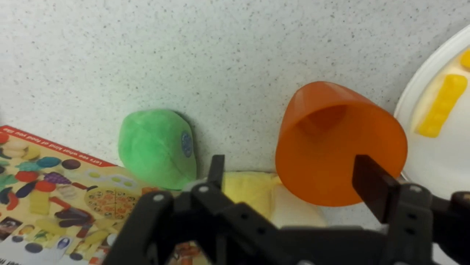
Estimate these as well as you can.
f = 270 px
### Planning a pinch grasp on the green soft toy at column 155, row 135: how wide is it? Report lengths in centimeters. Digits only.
6.2

